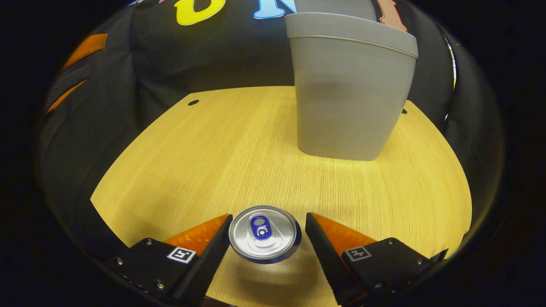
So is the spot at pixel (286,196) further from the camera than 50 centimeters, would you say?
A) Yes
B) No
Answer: B) No
